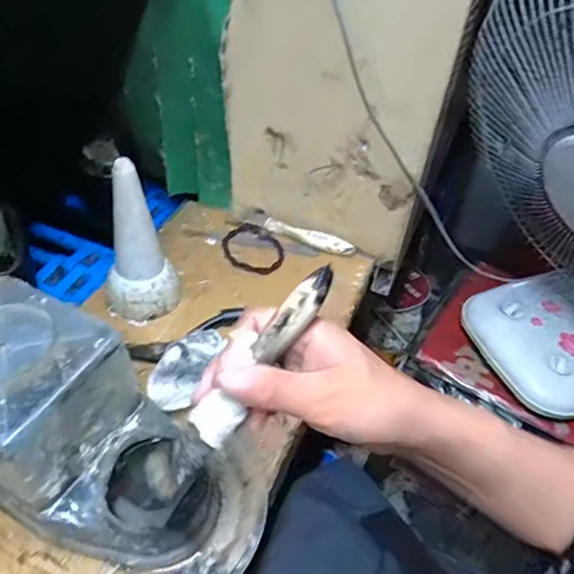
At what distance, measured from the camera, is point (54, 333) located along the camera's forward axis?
12.88 inches

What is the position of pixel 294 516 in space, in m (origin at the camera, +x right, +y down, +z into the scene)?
(0.007, 0.212, 0.489)

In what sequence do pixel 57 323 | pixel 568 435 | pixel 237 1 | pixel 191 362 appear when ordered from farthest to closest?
pixel 568 435
pixel 237 1
pixel 191 362
pixel 57 323

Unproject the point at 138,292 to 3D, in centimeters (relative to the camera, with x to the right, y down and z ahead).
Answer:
(-13.4, 0.5, 47.4)

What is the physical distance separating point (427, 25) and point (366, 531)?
43.5cm

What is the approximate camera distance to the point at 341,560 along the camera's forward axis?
0.47 meters

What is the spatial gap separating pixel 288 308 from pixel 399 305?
29.23 inches

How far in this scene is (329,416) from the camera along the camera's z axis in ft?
0.90

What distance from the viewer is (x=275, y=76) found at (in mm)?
484

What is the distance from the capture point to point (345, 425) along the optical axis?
27.5 cm

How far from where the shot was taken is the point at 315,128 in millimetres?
504

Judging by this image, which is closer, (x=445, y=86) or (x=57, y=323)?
(x=57, y=323)

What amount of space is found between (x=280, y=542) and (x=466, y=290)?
0.51m

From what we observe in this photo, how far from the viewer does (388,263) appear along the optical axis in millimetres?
575

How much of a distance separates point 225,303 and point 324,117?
20.1cm

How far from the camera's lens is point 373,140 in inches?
19.00

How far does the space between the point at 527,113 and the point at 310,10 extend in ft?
0.75

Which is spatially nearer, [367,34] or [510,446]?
[510,446]

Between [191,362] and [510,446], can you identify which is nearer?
[510,446]

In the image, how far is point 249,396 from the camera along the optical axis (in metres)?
0.27

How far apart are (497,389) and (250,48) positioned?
1.611ft

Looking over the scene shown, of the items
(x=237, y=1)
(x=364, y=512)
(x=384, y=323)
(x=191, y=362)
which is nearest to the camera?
(x=191, y=362)

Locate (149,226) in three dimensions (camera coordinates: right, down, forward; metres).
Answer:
(-0.117, -0.051, 0.449)
